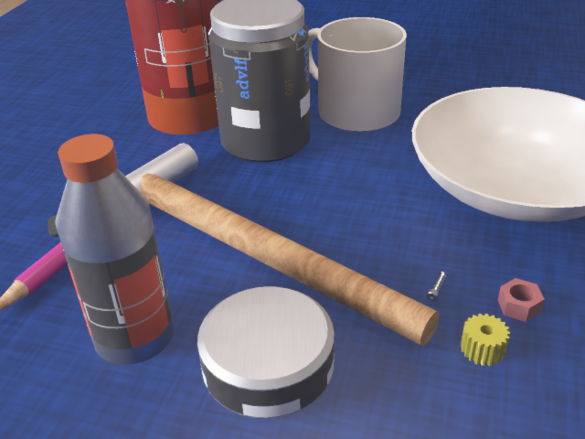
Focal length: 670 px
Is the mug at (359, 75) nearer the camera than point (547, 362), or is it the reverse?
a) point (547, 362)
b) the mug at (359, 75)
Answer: a
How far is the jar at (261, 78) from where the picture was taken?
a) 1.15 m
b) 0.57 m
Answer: b
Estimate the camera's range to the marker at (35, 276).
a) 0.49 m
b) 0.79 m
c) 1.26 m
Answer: a
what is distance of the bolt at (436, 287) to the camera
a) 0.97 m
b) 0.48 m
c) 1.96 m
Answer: b
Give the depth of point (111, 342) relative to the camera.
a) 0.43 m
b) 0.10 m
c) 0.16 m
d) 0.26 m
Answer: a
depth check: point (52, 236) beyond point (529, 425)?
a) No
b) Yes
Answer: b
